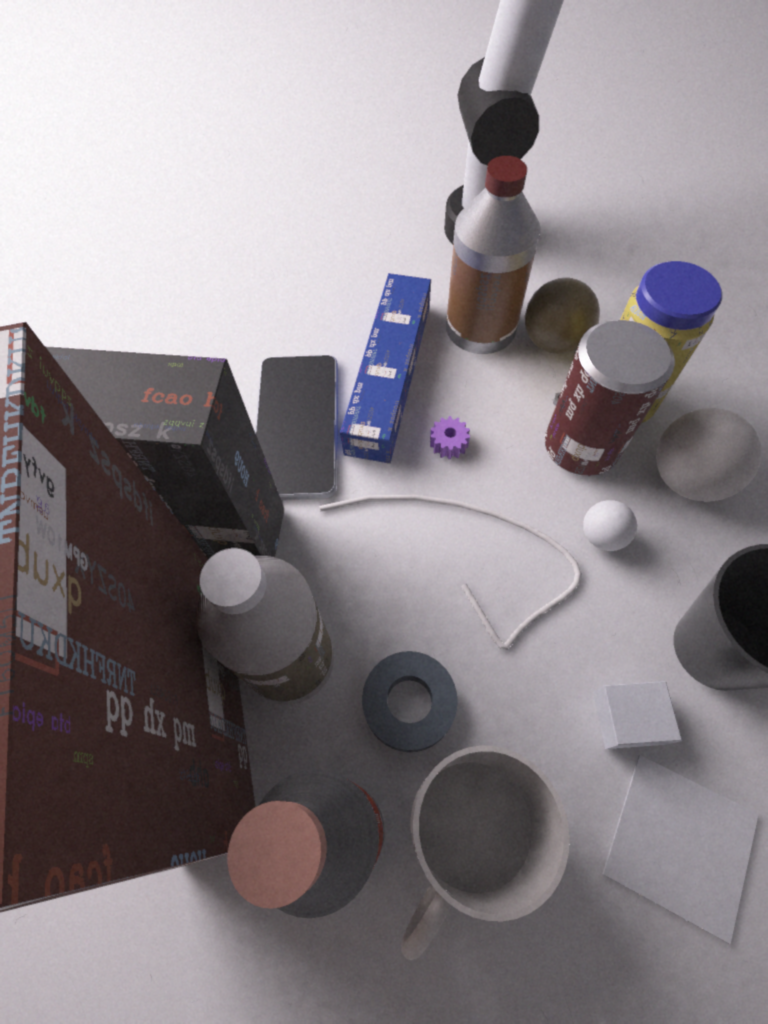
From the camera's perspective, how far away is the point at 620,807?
40.1 cm

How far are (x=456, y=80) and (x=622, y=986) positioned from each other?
37.42 inches

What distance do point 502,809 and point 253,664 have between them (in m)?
0.203

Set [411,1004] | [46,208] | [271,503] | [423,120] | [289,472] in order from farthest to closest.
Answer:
[423,120]
[46,208]
[289,472]
[271,503]
[411,1004]

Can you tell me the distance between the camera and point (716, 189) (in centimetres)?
67.6

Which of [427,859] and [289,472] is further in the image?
[289,472]

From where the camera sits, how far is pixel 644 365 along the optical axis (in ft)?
1.357

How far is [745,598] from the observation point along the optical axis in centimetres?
43.2

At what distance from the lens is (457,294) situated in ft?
1.746

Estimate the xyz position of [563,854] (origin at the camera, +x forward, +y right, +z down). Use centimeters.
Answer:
(31.2, 9.3, 17.8)

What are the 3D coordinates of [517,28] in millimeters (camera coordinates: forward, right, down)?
(468, 104, -377)

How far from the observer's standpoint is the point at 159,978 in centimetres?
36.6

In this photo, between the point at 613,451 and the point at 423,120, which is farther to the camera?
the point at 423,120

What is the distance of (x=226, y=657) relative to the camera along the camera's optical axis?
12.78 inches

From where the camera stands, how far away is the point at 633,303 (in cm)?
44.7

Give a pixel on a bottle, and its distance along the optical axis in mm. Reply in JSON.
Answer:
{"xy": [299, 844], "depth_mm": 193}

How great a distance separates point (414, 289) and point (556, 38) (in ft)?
1.803

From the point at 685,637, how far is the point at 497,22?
497 millimetres
